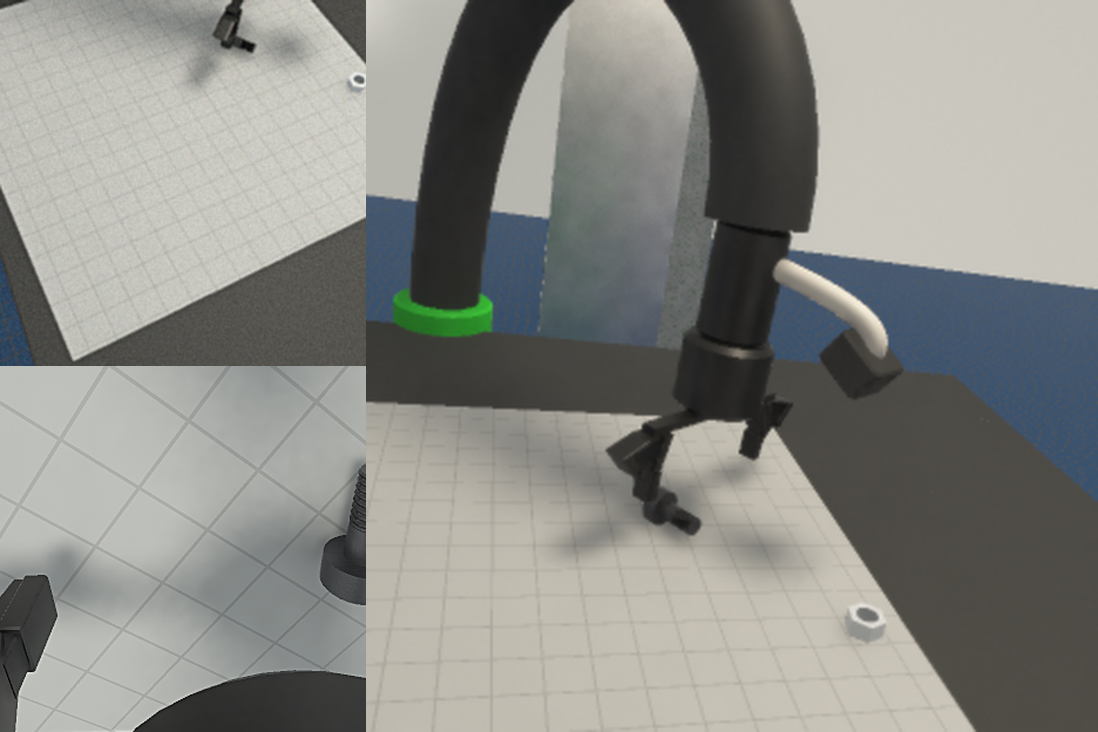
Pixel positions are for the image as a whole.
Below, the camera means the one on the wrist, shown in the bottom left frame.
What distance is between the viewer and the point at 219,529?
0.462 ft

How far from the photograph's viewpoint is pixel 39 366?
0.12m

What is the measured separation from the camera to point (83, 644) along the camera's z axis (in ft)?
0.54

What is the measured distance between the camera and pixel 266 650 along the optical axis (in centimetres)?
16.8

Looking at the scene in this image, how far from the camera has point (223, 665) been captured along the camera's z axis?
0.17 metres

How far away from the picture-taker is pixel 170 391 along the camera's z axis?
4.68 inches

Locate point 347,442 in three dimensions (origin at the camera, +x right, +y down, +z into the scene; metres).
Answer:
(0.045, -0.029, 0.126)

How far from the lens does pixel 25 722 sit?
186mm

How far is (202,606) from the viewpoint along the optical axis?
0.16m

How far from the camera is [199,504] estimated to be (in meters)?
0.14

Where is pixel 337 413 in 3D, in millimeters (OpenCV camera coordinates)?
(40, -35, 121)
